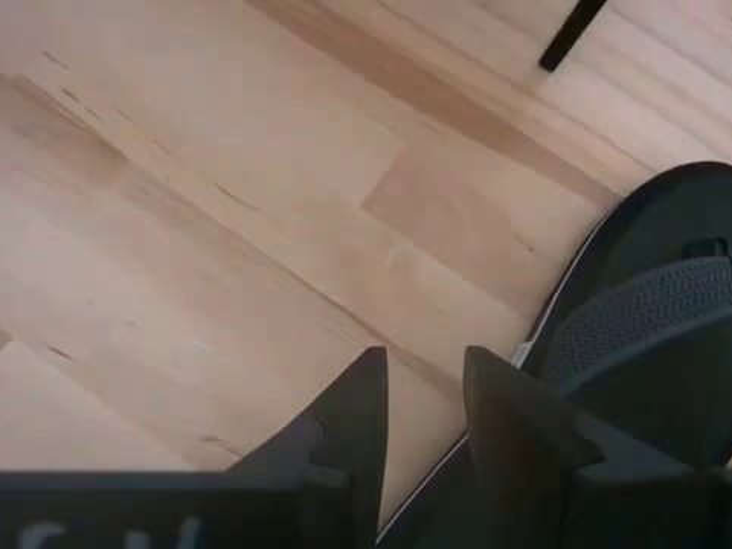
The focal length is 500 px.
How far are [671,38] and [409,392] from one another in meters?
0.276

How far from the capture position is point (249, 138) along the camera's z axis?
0.825 feet

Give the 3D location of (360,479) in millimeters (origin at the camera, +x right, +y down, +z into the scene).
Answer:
(-1, 25, 61)

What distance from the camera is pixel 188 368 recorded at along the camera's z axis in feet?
0.712

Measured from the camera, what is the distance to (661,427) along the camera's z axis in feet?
0.687

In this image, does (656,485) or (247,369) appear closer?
(656,485)

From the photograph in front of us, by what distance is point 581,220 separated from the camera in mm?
259

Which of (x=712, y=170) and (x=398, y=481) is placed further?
(x=712, y=170)

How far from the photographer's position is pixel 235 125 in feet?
0.828

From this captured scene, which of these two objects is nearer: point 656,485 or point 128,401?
point 656,485

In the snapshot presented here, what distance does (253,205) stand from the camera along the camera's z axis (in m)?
0.241

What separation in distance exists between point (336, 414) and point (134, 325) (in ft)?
0.579

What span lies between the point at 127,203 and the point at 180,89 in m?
0.067

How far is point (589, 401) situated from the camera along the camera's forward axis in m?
0.206

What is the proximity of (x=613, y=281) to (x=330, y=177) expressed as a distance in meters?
0.147

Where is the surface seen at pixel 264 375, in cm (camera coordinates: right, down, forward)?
(-4.4, 4.5, 21.9)

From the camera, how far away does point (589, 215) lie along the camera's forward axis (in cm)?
26.0

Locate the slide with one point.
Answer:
(679,319)
